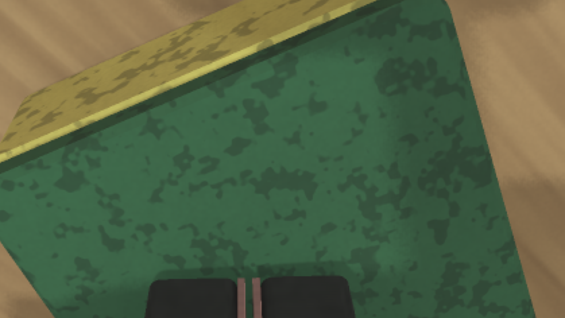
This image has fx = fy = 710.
Estimate the true distance between the sponge at [286, 183] and the point at [15, 270].
1: 11.6 centimetres 2: 6.4 centimetres 3: 3.5 centimetres
-> 2: 6.4 centimetres
Do you think the point at [529, 190] or the point at [389, 15] is closer to the camera?
1: the point at [389, 15] 2: the point at [529, 190]
-> 1: the point at [389, 15]
Figure out whether the point at [15, 270] or the point at [38, 274] is nearer the camera.
1: the point at [15, 270] 2: the point at [38, 274]
-> 2: the point at [38, 274]
The sponge at [286, 183] — depth?
1: 8.9 centimetres 2: 5.8 centimetres
-> 1: 8.9 centimetres
